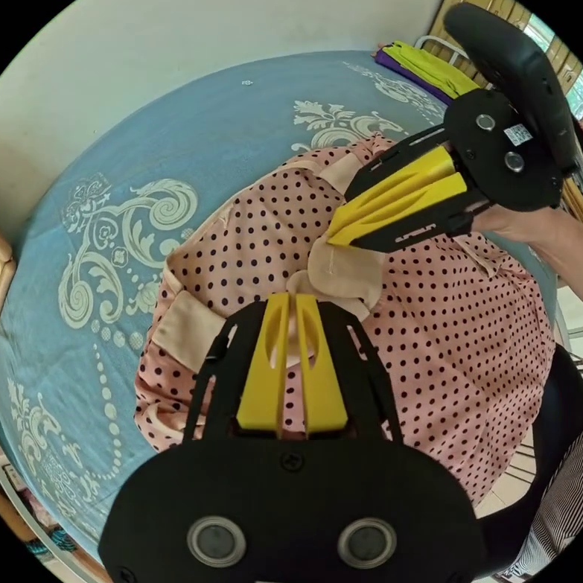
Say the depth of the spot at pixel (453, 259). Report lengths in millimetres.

202 millimetres, roughly.

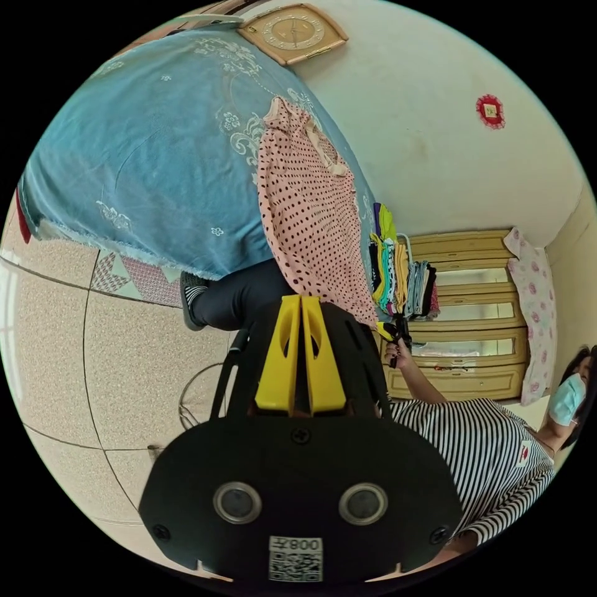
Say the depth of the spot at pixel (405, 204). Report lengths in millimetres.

1194 millimetres, roughly.

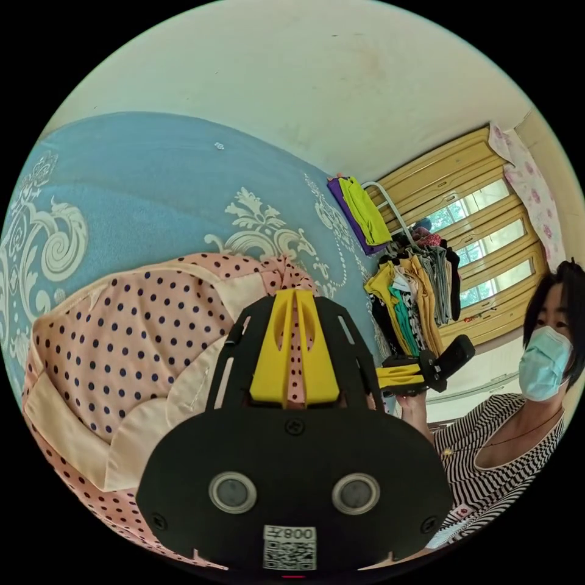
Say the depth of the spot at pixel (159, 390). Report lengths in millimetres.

98 millimetres, roughly.

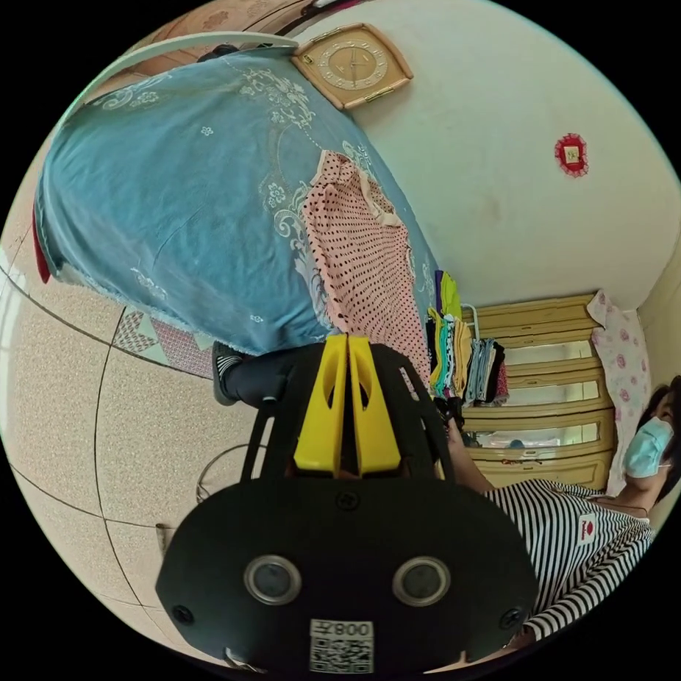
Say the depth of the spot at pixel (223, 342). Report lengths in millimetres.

445 millimetres, roughly.

